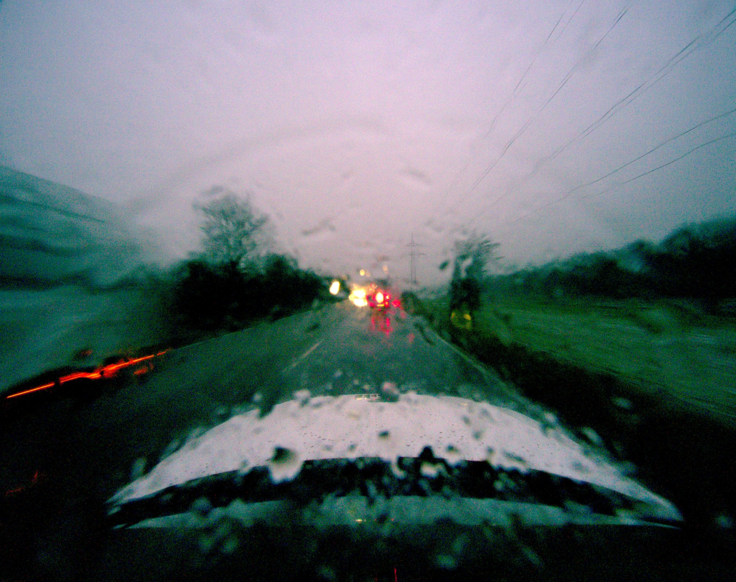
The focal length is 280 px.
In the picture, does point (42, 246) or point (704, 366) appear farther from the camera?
point (704, 366)

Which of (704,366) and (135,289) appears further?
(704,366)

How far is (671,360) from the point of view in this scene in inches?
675

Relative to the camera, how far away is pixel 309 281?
44982 millimetres

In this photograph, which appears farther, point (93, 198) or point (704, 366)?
point (704, 366)

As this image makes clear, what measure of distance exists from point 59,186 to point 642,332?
129ft

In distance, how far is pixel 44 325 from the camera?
8.37ft

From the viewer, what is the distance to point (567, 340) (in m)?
24.6

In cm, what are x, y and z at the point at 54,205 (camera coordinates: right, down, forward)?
(-315, -82, 273)

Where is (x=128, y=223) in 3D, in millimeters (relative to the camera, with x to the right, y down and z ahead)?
(-3145, -829, 3536)

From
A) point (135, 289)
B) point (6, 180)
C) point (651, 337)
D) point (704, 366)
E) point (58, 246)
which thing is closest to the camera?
point (6, 180)

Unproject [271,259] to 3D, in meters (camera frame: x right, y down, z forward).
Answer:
(-12.53, -3.69, 33.99)

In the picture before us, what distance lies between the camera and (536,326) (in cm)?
3394

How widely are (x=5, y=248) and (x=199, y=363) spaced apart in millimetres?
3105

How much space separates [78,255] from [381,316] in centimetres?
1845

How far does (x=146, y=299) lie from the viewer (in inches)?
147

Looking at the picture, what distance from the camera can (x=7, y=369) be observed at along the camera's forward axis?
2.30m

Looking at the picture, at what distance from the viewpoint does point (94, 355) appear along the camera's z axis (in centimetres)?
298

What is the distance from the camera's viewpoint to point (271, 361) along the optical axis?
20.6 feet

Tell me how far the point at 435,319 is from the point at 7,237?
42.7 feet

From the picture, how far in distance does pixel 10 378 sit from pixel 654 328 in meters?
42.8

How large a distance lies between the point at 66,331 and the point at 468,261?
65.5ft

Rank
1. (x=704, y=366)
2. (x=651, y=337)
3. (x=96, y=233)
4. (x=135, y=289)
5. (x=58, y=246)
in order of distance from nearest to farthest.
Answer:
(x=58, y=246) < (x=96, y=233) < (x=135, y=289) < (x=704, y=366) < (x=651, y=337)
